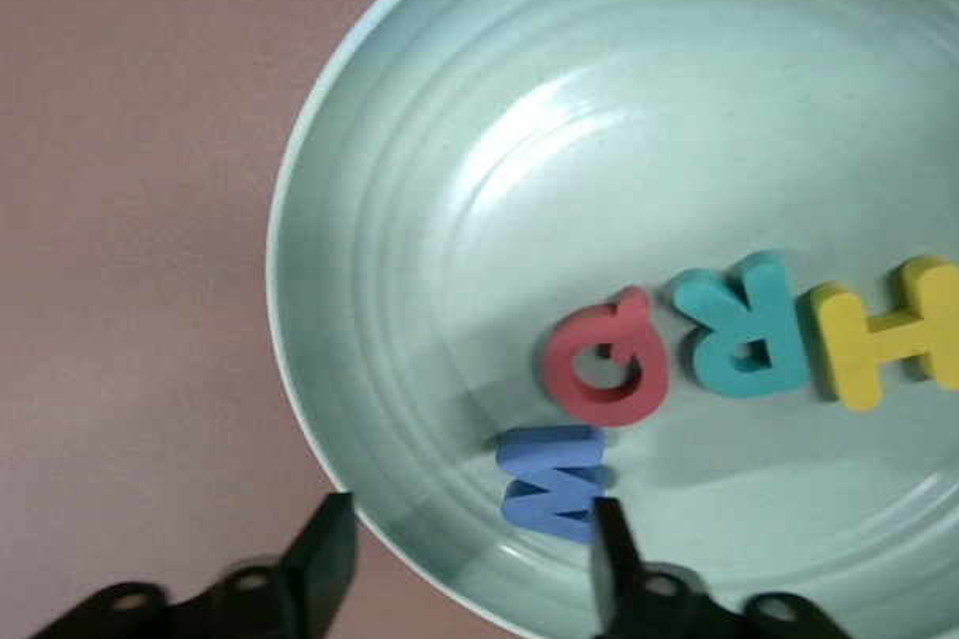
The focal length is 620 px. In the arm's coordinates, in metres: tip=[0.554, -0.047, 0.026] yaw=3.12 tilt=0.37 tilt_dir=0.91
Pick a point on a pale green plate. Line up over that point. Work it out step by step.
Pale green plate: pixel (364, 400)
Where the gripper would land: (498, 478)
Gap right in the image ~ -0.039 m
Gap up in the image ~ 0.027 m
Image right, in the arm's axes = (cos(yaw), sin(yaw)) = (cos(3.12), sin(3.12)) = (-1.000, 0.022)
Image up, in the arm's axes = (-sin(yaw), cos(yaw)) = (-0.022, -1.000)
Move = gap right * image right + gap up * image up = -0.039 * (-1.000, 0.022) + 0.027 * (-0.022, -1.000) = (0.038, -0.028) m
Target = tip + move = (0.554, -0.047) + (0.038, -0.028) = (0.592, -0.075) m
Distance to move = sqrt(0.038**2 + (-0.028)**2) = 0.047 m
Lined up already (within 0.02 m)? 0.047 >= 0.02, so no
